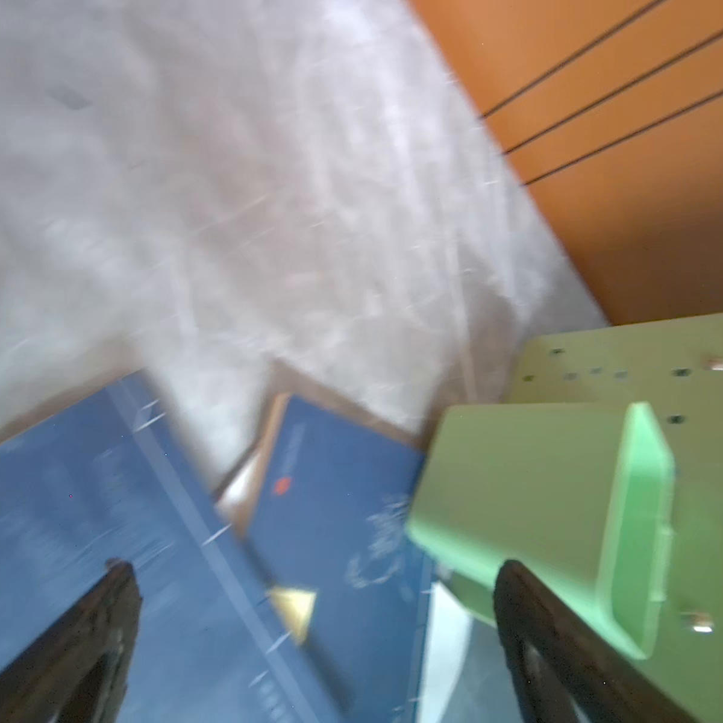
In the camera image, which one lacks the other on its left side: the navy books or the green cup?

the navy books

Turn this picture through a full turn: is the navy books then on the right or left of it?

left

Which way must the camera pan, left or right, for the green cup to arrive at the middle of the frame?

right

